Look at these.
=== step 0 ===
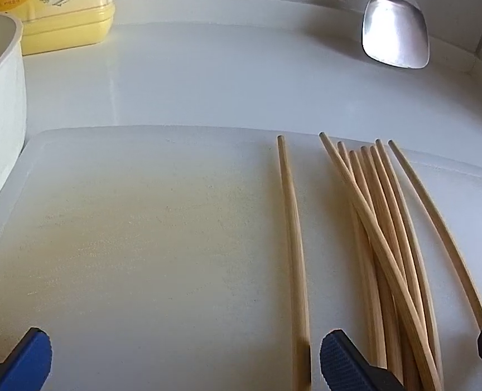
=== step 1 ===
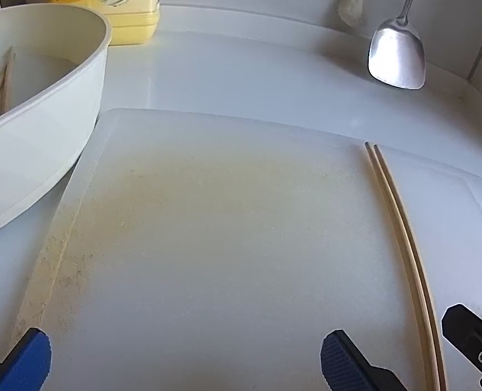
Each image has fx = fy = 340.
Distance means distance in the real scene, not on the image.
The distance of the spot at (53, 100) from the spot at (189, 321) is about 12.3 centimeters.
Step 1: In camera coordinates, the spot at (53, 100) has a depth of 14.2 centimeters.
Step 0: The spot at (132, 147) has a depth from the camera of 18.8 centimeters.
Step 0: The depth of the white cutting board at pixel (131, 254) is 13.9 centimeters.
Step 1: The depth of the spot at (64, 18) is 25.6 centimeters.
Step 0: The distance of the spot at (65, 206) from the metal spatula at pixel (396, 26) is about 37.8 centimeters.
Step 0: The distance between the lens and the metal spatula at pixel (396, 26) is 32.9 centimeters.
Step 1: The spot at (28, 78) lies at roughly 24.9 centimeters from the camera.
